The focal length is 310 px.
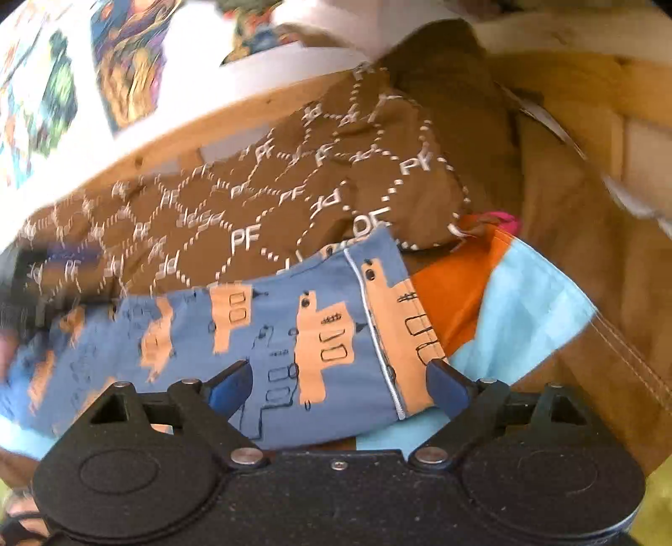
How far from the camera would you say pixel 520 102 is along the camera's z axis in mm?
280

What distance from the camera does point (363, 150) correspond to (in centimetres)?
29.4

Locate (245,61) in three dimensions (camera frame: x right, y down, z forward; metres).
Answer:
(-0.180, -0.428, 0.455)

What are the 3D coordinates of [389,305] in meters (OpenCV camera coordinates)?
(0.029, 0.011, 0.185)

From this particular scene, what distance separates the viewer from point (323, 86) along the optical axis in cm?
44.1

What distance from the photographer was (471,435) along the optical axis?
61 millimetres

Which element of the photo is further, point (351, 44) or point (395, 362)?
point (351, 44)

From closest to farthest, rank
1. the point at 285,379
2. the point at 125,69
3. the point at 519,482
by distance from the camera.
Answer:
the point at 519,482
the point at 285,379
the point at 125,69

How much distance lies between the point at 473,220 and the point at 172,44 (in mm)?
647

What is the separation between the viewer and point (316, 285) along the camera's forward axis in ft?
0.772

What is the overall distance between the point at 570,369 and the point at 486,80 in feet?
1.064

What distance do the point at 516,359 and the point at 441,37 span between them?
0.371 meters

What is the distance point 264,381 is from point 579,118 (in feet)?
1.290

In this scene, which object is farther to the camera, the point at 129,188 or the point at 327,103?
the point at 129,188

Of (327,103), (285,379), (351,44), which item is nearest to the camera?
(285,379)

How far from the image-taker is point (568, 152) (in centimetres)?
17.5

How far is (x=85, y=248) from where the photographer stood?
0.404m

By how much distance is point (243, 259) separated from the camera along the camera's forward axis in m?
0.297

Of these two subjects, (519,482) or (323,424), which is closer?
(519,482)

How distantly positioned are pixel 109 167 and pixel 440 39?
63.7cm

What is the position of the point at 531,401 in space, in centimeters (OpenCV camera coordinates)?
(5.6, 3.3, 7.5)

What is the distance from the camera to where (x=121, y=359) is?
260 mm

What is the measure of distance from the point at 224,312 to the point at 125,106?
58.4cm
